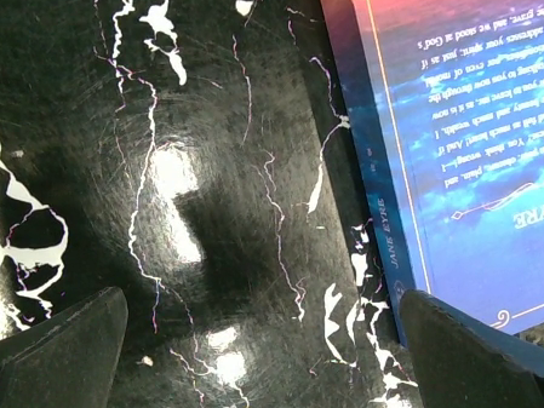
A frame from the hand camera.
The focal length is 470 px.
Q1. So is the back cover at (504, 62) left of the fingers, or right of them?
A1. right

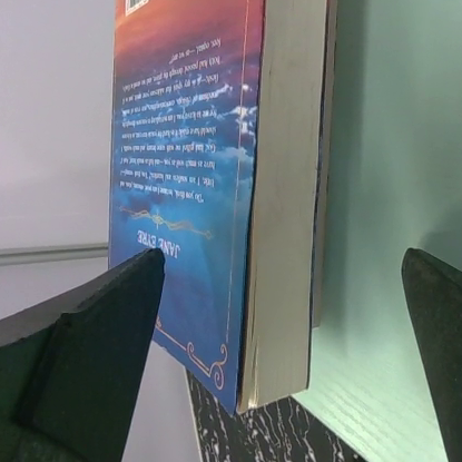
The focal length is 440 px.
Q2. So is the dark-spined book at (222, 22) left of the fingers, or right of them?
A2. left

